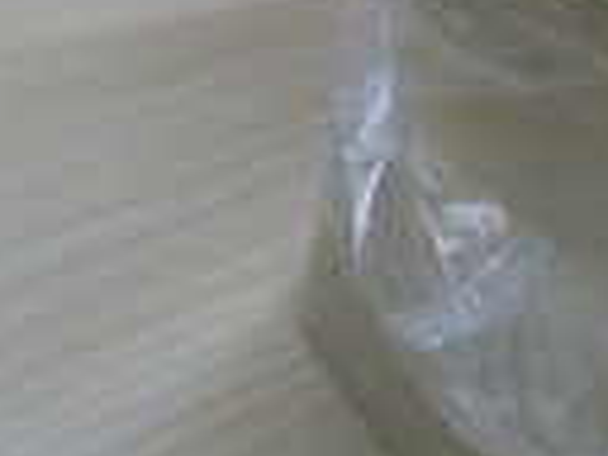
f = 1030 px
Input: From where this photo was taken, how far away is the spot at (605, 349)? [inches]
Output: 6.6 inches.
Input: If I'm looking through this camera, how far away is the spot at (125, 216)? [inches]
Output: 11.2 inches.
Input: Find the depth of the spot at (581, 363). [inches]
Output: 6.7 inches.
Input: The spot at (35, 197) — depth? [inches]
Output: 11.1 inches.
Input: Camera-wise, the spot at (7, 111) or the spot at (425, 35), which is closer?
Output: The spot at (425, 35).
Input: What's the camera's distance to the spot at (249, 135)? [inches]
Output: 12.7 inches.
